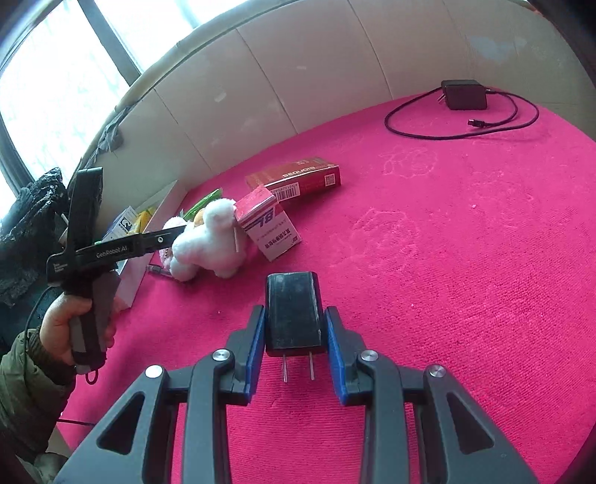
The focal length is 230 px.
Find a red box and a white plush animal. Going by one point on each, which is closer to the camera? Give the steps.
Red box: pixel (303, 177), depth ≈ 20.3 cm
White plush animal: pixel (214, 246), depth ≈ 17.0 cm
Comparison: 17.0 < 20.3
Closer to the camera: white plush animal
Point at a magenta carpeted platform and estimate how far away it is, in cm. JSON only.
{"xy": [456, 252], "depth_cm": 11.8}
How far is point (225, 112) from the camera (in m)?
0.36
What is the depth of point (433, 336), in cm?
9.7
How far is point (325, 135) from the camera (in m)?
0.33
